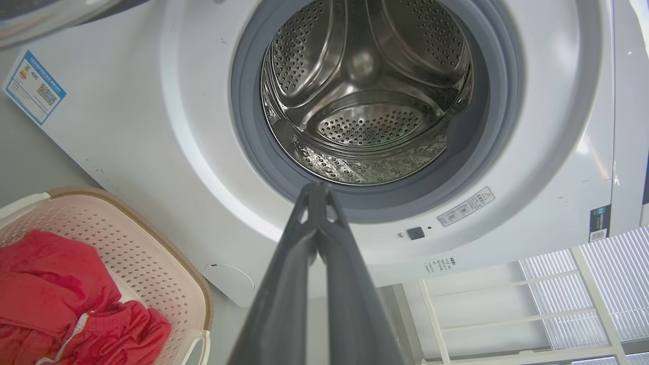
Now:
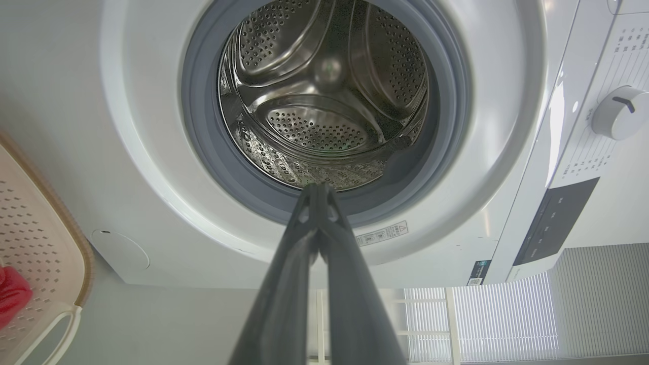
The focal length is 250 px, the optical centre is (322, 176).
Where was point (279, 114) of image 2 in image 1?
[328, 123]
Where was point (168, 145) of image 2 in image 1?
[241, 178]
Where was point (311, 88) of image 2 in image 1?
[350, 88]
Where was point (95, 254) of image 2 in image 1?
[210, 285]
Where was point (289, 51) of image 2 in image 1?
[319, 63]
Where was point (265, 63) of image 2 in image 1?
[301, 81]
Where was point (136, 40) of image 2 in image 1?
[192, 101]
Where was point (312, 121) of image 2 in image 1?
[361, 119]
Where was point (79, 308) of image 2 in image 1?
[207, 332]
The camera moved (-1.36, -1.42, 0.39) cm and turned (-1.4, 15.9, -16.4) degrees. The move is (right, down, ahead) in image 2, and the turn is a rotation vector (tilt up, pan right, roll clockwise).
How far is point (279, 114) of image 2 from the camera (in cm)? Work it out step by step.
Same point in image 1: (328, 123)
Lens distortion: small
With the camera's turn undone = (328, 123) rotated by (1.4, -15.9, 16.4) degrees = (274, 109)
Disparity in x = 274 - 279 = -5 px, too small to triangulate
Depth by eye ≈ 70.8 cm
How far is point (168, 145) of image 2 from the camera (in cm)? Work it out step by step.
Same point in image 1: (241, 178)
Lens distortion: small
With the camera's turn undone = (241, 178) rotated by (1.4, -15.9, 16.4) degrees = (159, 135)
Disparity in y = 135 - 145 = -10 px
Pixels from centre = 135 - 176 = -41 px
Depth = (focal length * move down - pixels from centre * move ahead) / disparity = (250 * (-1.42) - (-41) * 0.39) / (-10) = (-355 - (-15.99)) / (-10) = -339.01 / (-10) = 33.9 cm
